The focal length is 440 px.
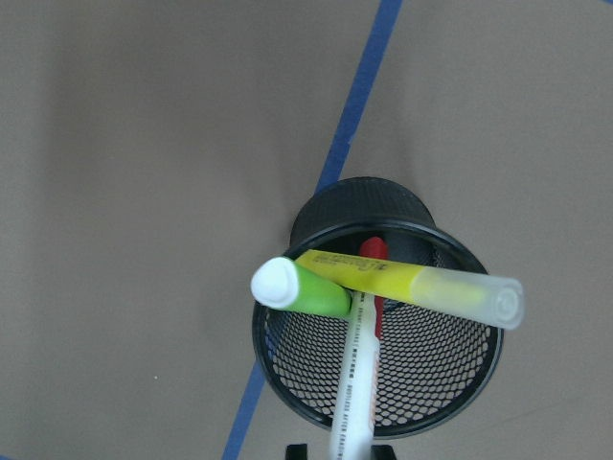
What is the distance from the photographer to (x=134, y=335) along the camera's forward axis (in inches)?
11.01

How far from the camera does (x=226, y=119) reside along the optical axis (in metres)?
0.24

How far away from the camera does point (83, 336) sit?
0.928 feet

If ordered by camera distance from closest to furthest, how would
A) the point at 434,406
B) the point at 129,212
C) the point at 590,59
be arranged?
the point at 434,406 → the point at 590,59 → the point at 129,212

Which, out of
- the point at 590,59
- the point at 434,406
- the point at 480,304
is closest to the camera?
the point at 480,304

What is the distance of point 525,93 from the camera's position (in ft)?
0.72

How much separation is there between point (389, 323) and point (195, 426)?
15.3 centimetres

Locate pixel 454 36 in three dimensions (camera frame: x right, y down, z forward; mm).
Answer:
(72, -95, 216)

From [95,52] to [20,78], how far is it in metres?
0.05

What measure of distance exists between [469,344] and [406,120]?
0.12 metres

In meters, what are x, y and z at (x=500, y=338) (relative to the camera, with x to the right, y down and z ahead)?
(0.068, 0.038, 0.157)

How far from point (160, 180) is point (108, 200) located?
0.111 ft

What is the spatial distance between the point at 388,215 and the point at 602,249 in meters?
0.16

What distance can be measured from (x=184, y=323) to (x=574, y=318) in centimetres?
23.0

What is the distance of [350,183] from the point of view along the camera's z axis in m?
0.23

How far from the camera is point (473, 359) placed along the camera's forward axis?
170 millimetres

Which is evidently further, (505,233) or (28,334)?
(28,334)

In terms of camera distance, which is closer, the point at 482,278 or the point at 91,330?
the point at 482,278

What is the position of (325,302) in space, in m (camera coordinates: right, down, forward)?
(0.007, 0.025, 0.156)

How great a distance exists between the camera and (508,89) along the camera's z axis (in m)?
0.22

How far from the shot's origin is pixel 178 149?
243 millimetres

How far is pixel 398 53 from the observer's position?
0.722ft

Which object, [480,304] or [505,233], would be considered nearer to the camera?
[480,304]
